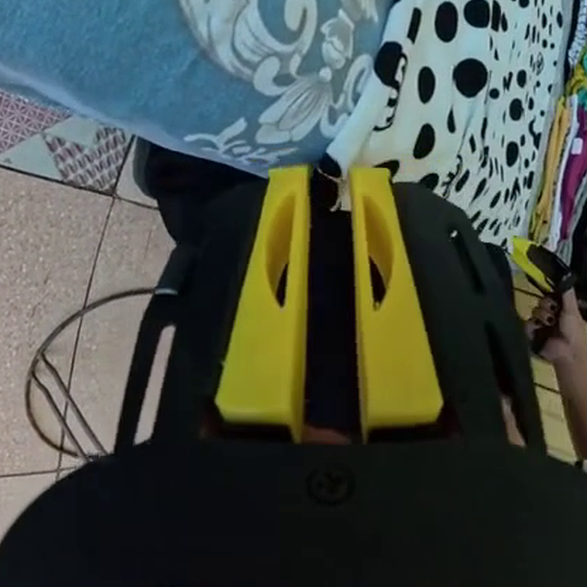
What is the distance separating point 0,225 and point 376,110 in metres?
0.72

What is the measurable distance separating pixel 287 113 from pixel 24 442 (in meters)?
1.04

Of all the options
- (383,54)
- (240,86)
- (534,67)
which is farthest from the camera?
(534,67)

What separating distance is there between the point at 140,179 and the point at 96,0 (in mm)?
722

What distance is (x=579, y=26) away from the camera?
31.49 inches

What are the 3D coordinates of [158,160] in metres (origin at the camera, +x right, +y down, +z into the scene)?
(-0.227, -0.210, 0.607)

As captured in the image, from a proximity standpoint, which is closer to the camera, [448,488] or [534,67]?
[448,488]

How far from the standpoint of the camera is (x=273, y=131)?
184mm

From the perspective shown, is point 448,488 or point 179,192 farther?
point 179,192

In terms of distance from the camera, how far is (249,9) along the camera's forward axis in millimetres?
122

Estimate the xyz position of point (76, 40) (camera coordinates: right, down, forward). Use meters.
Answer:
(-0.073, -0.076, 0.099)

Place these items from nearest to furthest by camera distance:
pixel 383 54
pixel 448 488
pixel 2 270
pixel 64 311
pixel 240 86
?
1. pixel 448 488
2. pixel 240 86
3. pixel 383 54
4. pixel 2 270
5. pixel 64 311

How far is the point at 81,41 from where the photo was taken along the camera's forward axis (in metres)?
0.10

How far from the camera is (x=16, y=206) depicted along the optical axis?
62.1cm

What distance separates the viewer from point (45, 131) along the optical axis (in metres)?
0.60

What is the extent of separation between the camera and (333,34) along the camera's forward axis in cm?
15.5

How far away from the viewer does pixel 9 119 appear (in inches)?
21.12

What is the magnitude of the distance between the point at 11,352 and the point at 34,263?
0.680ft

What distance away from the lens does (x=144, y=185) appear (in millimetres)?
752

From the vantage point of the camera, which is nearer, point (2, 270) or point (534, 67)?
point (534, 67)

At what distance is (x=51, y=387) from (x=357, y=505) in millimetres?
989

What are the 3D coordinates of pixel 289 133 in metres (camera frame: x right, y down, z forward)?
(-0.003, -0.080, 0.188)

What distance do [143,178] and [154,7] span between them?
2.300 feet
